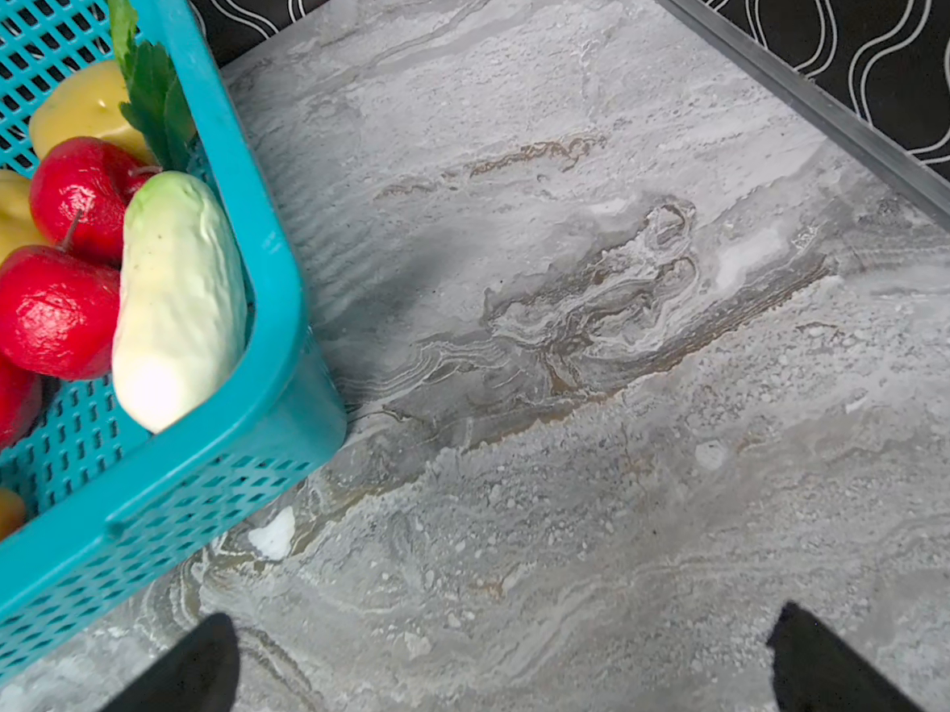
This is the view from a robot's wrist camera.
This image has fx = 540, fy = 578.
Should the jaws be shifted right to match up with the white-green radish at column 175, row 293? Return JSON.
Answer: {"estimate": false}
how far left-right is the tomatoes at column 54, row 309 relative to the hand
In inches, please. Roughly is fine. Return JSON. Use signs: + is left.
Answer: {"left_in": 8}
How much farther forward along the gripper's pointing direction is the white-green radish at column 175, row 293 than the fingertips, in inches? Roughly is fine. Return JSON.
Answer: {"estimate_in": 6}
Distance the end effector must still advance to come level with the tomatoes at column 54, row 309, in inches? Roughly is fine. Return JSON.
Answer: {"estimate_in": 6}
